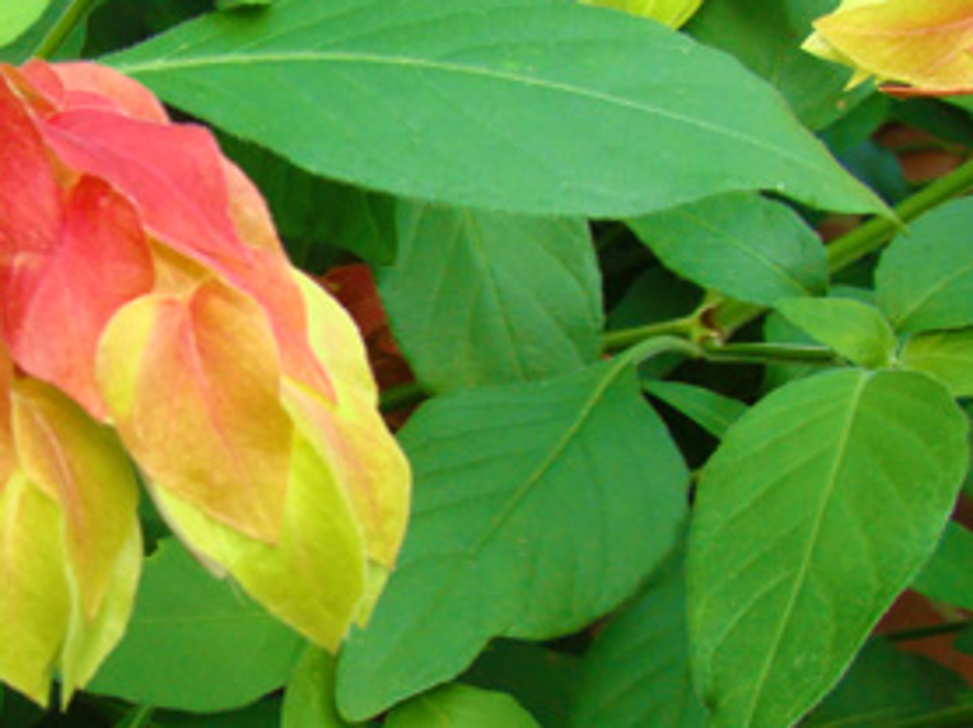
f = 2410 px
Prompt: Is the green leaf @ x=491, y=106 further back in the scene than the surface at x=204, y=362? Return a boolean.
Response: true

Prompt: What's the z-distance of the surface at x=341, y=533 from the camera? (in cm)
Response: approx. 17.4 cm

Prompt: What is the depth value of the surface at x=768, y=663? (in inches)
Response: approx. 8.8 in

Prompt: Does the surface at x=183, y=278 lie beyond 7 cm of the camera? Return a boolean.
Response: true

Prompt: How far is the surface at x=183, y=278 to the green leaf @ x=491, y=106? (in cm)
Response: approx. 4.0 cm

